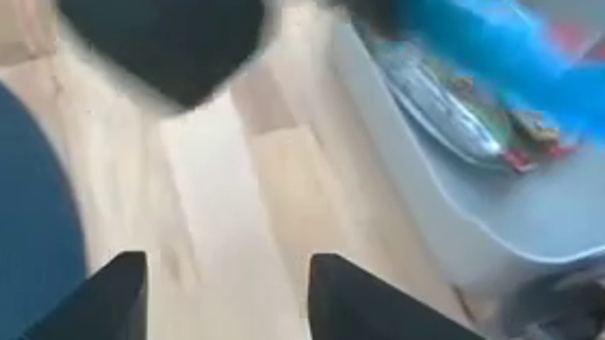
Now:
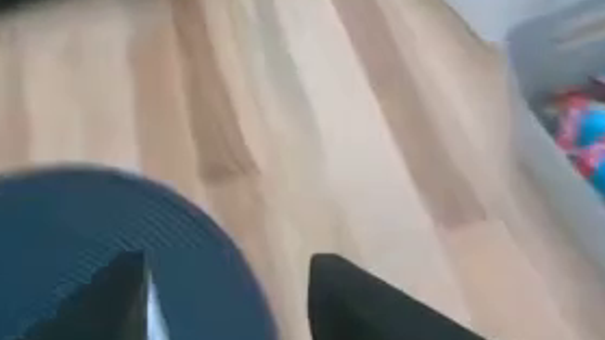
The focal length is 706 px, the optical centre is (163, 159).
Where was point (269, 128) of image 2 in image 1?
hidden
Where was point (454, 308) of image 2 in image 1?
[255, 217]
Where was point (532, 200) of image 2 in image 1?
[339, 107]
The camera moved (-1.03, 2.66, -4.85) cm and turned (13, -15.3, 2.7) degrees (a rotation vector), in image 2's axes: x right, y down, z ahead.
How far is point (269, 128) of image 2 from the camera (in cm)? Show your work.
Same point in image 1: hidden, so can't triangulate
Depth by eye ≈ 50.4 cm
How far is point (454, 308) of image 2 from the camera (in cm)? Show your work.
Same point in image 1: (255, 217)
Lens distortion: small
Without the rotation = (255, 217) rotated by (-13, 15.3, -2.7) degrees = (476, 387)
Parallax in y = 387 - 308 = 79 px
Pixels from centre = 387 - 159 = 228 px
Depth = (focal length · move down - pixels from centre · move ahead) / parallax = (706 · 2.66 - 228 · (-4.85)) / 79 = (1877.96 - (-1105.8)) / 79 = 2983.76 / 79 = 37.8 cm
